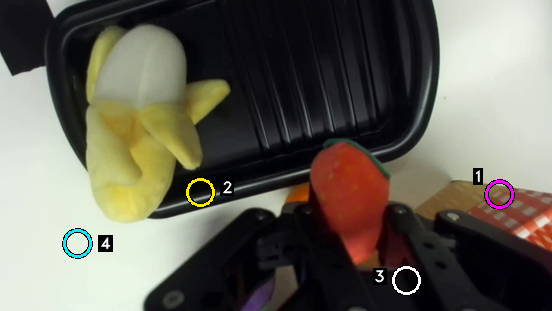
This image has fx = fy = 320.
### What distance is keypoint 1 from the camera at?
Approx. 220 millimetres.

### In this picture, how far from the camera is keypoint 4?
Approx. 284 millimetres.

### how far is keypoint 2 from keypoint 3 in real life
Approx. 178 millimetres.

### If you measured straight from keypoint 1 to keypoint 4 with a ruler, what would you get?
Approx. 344 millimetres.

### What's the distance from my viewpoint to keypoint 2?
Approx. 241 millimetres.

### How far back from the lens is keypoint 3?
Approx. 92 millimetres.

